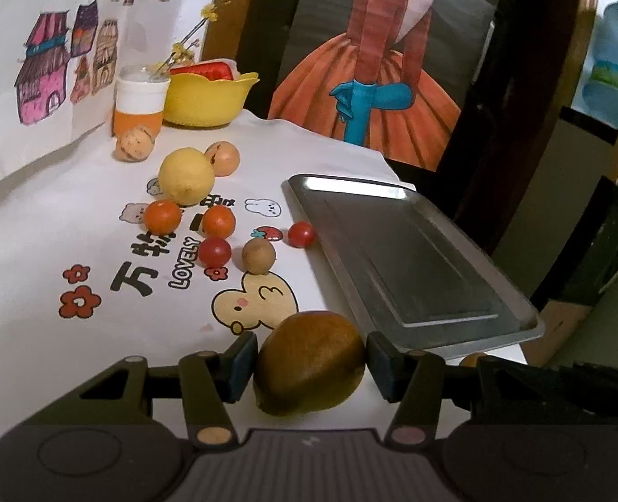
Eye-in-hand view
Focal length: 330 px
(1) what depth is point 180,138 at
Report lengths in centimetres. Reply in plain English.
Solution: The camera is separated from point 180,138 by 47.3 centimetres.
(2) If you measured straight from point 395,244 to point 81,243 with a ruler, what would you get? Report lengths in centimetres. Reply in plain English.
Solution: The straight-line distance between point 395,244 and point 81,243 is 30.6 centimetres.
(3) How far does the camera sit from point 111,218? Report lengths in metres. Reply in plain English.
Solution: Relative to the camera, point 111,218 sits at a depth of 0.263 metres.
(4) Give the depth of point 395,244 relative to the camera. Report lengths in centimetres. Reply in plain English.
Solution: Seen from the camera, point 395,244 lies at a depth of 35.1 centimetres.
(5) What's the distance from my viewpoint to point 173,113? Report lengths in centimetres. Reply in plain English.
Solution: The distance from the camera to point 173,113 is 48.9 centimetres.
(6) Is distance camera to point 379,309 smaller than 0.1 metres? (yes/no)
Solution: No
